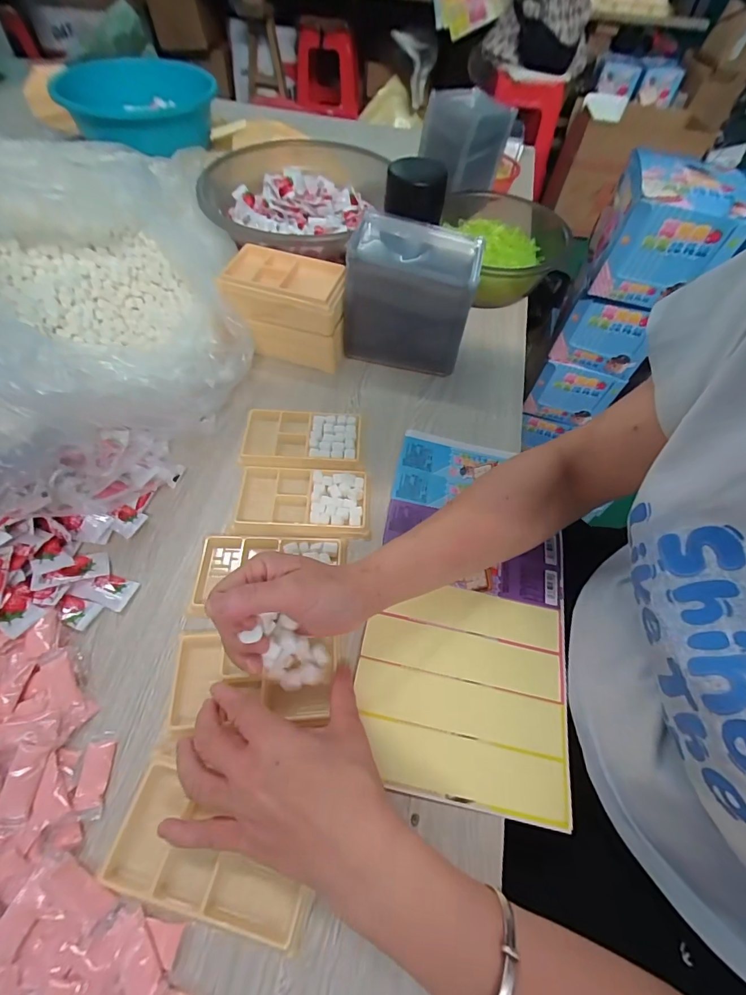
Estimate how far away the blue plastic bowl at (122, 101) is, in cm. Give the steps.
Opposite edges: (47, 89), (211, 112)
Real size ~ 32.0 cm
Apparent size = sqrt((211 - 47)**2 + (112 - 89)**2) = 166 px
Focal length ~ 420 px
Distance from the camera = focal length * real size / apparent size = 420 * 32.0 / 166 = 81.0 cm
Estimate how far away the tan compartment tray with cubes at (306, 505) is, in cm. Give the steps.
Opposite edges: (238, 500), (367, 506)
Real size ~ 13.0 cm
Apparent size = sqrt((367 - 238)**2 + (506 - 500)**2) = 129 px
Distance from the camera = focal length * real size / apparent size = 420 * 13.0 / 129 = 42.3 cm
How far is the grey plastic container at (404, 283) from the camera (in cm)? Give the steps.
Opposite edges: (423, 224), (391, 367)
Real size ~ 17.4 cm
Apparent size = sqrt((423 - 391)**2 + (367 - 224)**2) = 147 px
Distance from the camera = focal length * real size / apparent size = 420 * 17.4 / 147 = 49.7 cm
